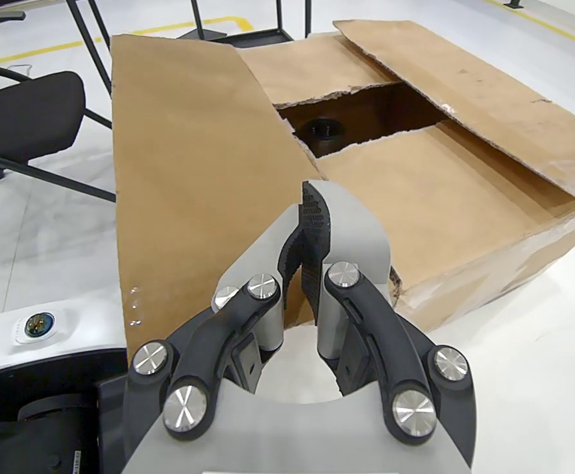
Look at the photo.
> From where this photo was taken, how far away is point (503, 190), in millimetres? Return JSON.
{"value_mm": 193}
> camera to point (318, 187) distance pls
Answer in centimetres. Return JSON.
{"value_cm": 11.2}
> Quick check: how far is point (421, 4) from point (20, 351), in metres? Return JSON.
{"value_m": 3.414}
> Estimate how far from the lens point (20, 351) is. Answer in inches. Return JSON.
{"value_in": 22.8}
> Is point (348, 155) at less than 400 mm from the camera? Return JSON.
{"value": true}
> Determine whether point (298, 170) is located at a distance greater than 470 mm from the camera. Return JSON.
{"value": false}
